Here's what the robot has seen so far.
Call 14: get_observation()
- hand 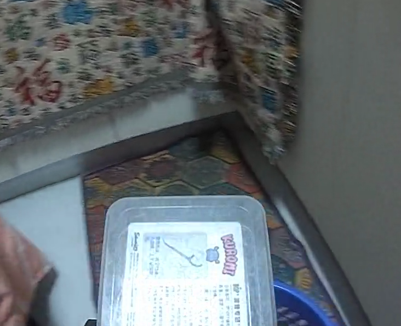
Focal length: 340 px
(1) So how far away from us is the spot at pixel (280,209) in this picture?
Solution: around 79.5 cm
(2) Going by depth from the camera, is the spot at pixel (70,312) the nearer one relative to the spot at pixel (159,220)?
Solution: no
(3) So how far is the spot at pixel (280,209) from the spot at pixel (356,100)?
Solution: around 43.0 cm
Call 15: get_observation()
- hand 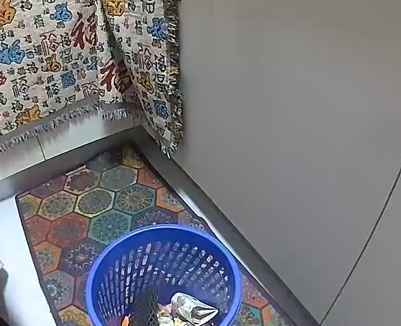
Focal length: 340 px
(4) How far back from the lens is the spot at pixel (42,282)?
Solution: around 76.6 cm
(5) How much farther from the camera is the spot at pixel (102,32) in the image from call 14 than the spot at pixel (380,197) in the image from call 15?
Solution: 31.2 cm
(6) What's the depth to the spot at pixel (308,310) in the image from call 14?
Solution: around 36.3 cm
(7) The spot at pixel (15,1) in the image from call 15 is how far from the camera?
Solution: around 71.4 cm
